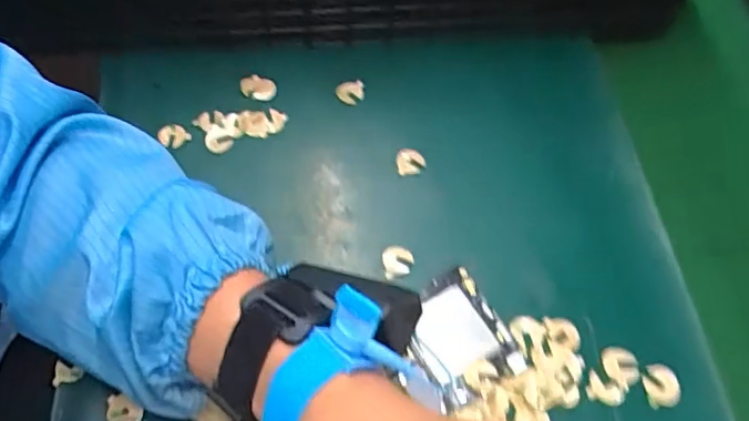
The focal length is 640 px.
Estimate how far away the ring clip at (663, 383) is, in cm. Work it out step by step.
Edges: (659, 364), (659, 408)
True size ≈ 2.3 cm
Size in the image = 408 − 364 = 44 px
Depth = focal length × true size ÷ size in the image = 640 × 2.3 ÷ 44 = 33.5 cm
